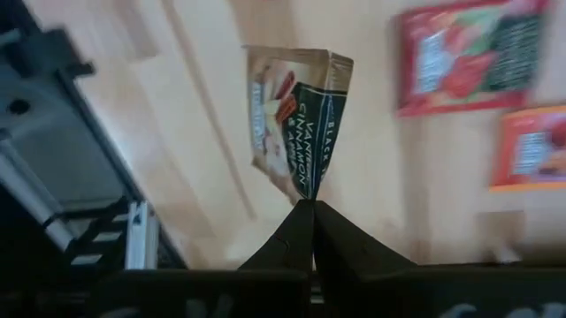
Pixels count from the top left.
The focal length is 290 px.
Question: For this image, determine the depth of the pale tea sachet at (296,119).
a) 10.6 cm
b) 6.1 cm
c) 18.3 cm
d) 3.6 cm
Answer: a

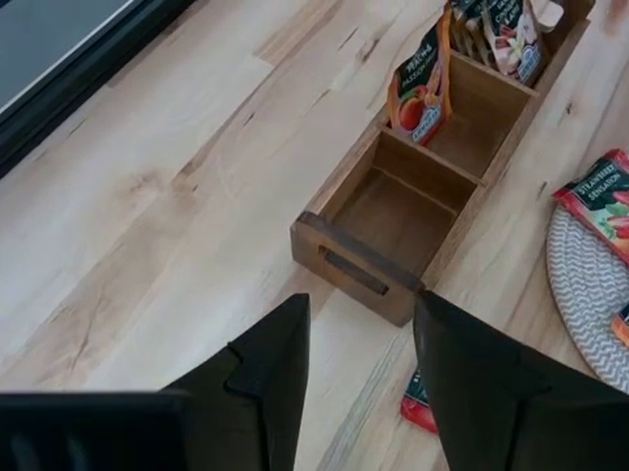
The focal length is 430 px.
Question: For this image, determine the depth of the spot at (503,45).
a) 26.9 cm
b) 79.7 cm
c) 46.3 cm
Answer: a

